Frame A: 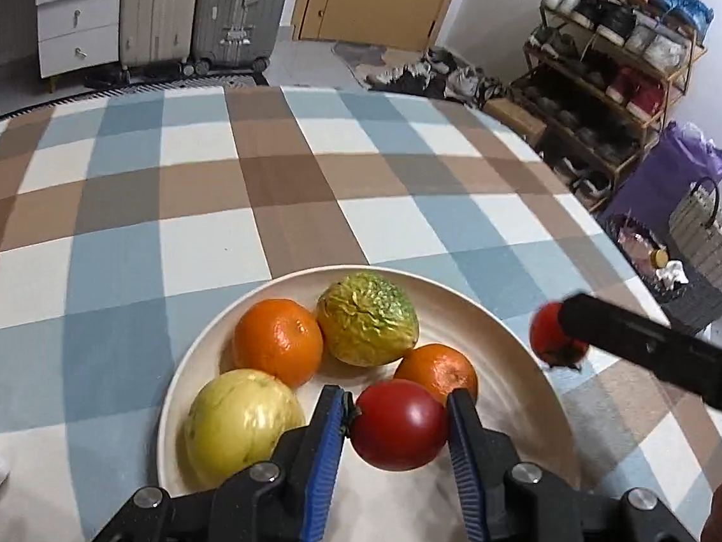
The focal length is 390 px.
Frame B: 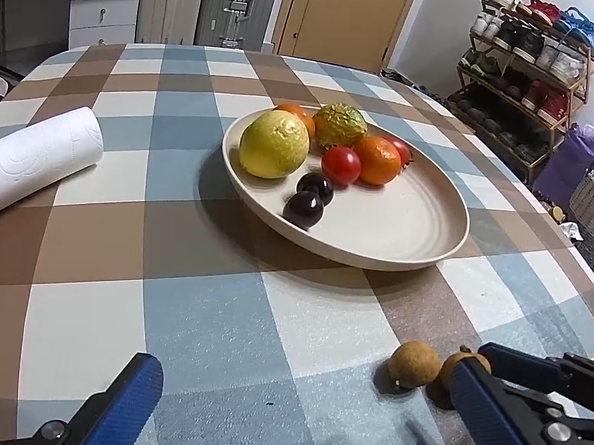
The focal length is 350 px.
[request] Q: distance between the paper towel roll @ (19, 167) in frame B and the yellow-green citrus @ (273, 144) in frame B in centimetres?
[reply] 20.3 cm
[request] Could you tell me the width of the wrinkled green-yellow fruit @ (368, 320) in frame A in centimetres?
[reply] That'd be about 5.1 cm.
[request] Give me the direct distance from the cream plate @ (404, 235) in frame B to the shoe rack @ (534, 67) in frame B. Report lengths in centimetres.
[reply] I'd say 185.0 cm.
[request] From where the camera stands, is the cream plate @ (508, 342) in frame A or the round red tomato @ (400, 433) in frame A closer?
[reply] The round red tomato, I think.
